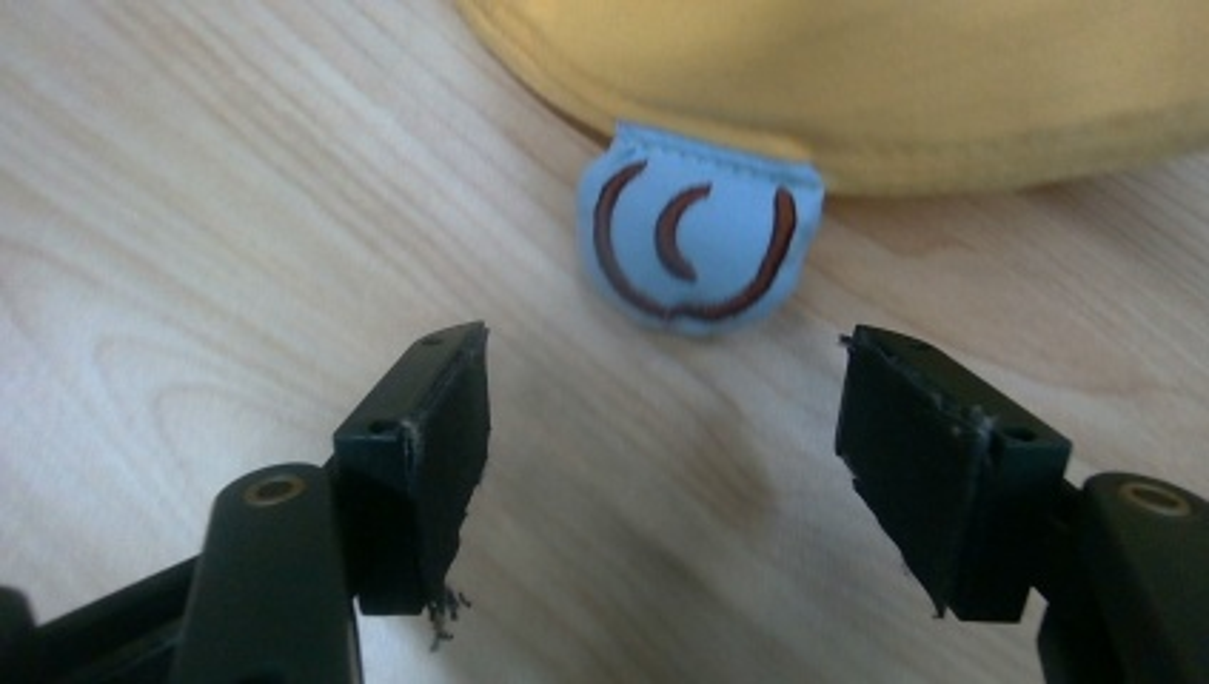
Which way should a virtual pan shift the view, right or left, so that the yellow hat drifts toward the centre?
right
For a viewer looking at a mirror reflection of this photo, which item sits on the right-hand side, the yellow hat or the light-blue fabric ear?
the light-blue fabric ear
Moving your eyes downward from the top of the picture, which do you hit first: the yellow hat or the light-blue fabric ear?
the yellow hat
